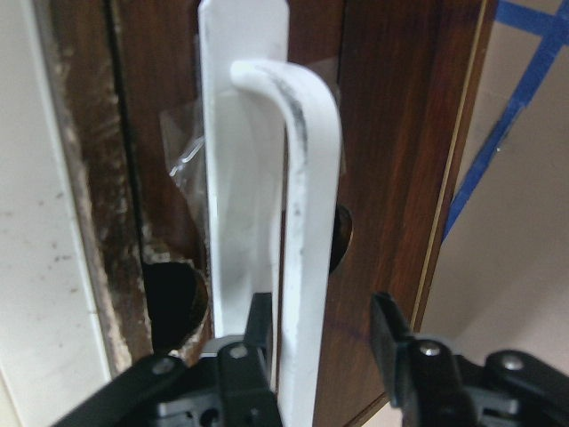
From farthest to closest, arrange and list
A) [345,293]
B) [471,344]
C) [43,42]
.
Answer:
[471,344], [345,293], [43,42]

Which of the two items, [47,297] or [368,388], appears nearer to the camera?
[47,297]

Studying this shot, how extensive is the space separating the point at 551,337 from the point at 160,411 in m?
0.228

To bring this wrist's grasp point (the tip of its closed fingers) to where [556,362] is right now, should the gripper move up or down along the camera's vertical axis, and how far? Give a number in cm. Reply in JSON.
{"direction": "down", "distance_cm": 4.8}

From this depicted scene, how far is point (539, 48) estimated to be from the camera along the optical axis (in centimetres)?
20.0

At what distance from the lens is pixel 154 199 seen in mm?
119

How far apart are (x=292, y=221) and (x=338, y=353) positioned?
147 millimetres

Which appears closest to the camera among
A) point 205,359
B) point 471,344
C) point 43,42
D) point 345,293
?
point 43,42

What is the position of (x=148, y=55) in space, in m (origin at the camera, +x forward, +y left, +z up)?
(0.103, 0.036, 0.039)

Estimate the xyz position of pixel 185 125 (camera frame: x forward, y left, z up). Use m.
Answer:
(0.117, 0.030, 0.024)

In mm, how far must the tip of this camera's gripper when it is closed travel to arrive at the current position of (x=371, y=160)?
72

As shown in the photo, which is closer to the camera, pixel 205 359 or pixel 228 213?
pixel 205 359

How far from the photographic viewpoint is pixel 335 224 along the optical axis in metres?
0.187

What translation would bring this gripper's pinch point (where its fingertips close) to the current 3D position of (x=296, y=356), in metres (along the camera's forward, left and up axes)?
(-0.027, 0.010, -0.007)

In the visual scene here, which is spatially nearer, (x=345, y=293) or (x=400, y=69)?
(x=400, y=69)

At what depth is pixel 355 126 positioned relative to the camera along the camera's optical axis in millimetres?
170

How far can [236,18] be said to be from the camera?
11.1 cm

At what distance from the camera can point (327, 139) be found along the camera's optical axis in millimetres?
106

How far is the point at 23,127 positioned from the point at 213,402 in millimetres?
77

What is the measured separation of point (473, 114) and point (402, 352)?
166mm

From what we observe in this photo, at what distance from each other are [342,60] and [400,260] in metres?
0.132

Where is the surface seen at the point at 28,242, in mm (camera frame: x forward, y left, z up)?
(107, 68, -8)

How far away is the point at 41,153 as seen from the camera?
10.1cm

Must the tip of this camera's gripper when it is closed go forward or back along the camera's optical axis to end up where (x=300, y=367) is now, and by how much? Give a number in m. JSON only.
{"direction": "back", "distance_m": 0.023}

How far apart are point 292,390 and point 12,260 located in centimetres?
9.3

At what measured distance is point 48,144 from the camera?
0.101m

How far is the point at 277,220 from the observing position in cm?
14.6
